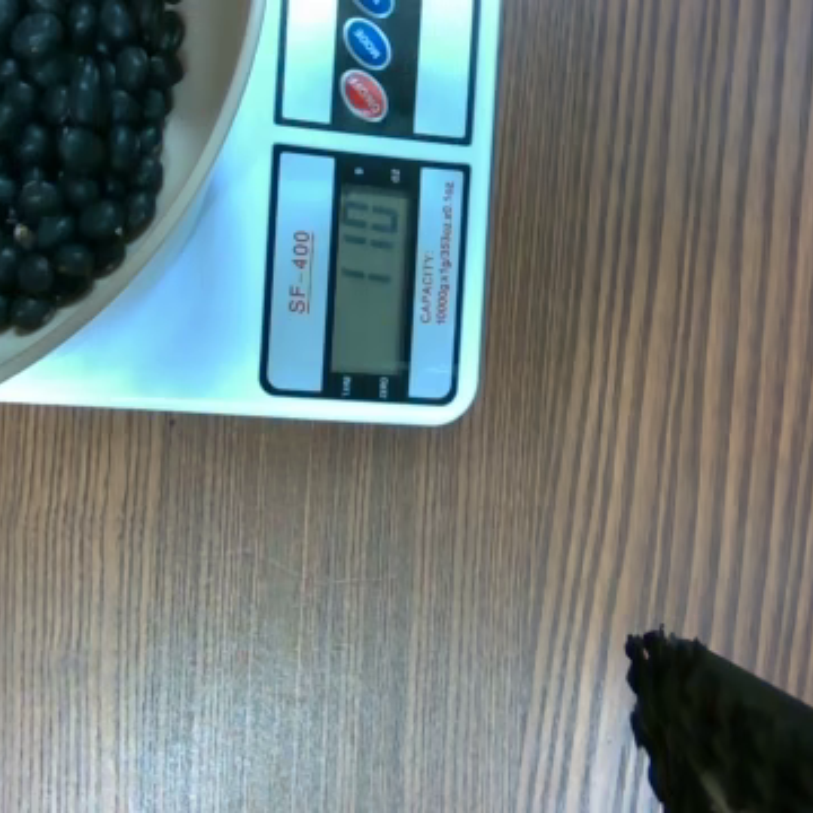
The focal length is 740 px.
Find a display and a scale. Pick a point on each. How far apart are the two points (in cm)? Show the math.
Display: pixel (366, 351), depth ~ 20.3 cm
Scale: pixel (306, 312), depth ~ 20.0 cm
Gap in the image plane ~ 2.0 cm
Depth gap = 20.3 - 20.0 = 0.3 cm
Distance = sqrt(gap in the image plane**2 + depth gap**2) = sqrt(2.0**2 + 0.3**2) = 2.0 cm
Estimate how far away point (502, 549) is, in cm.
22.4
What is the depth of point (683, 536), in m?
0.226
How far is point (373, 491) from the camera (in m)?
0.222
